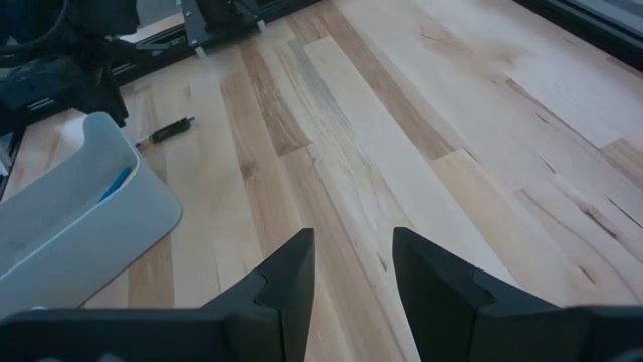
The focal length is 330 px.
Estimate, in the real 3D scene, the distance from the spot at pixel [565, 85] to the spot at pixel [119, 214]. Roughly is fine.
0.44 m or so.
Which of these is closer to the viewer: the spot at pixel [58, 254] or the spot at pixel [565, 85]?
The nearer one is the spot at pixel [58, 254].
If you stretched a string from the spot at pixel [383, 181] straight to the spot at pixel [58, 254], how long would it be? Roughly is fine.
0.28 m or so.
